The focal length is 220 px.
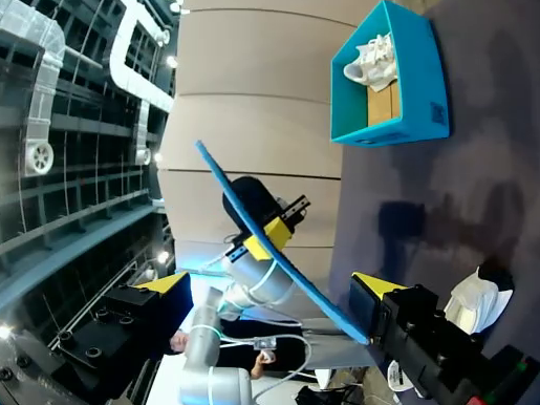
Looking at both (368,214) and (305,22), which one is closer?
(368,214)

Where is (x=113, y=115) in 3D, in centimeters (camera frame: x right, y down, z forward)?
(-362.1, -196.6, 387.3)

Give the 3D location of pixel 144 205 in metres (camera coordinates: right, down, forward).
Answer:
(-3.575, 0.095, 5.557)

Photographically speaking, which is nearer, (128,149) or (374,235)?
(374,235)

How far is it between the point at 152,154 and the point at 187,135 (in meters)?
4.619

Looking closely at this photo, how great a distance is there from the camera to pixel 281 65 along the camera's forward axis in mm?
1588

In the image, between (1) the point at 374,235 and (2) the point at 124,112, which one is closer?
(1) the point at 374,235

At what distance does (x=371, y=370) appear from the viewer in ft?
4.848

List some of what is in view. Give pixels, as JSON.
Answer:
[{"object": "insole", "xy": [273, 254]}]

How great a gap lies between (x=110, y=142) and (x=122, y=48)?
87.54 inches

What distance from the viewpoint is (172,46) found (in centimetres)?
436.8

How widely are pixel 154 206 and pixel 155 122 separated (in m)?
2.370

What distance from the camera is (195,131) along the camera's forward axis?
63.81 inches

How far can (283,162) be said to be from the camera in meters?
1.660

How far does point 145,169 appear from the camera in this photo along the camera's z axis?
5591 millimetres

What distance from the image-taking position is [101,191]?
4028 mm

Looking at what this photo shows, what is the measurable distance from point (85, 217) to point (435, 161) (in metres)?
5.524

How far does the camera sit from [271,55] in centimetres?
153.3
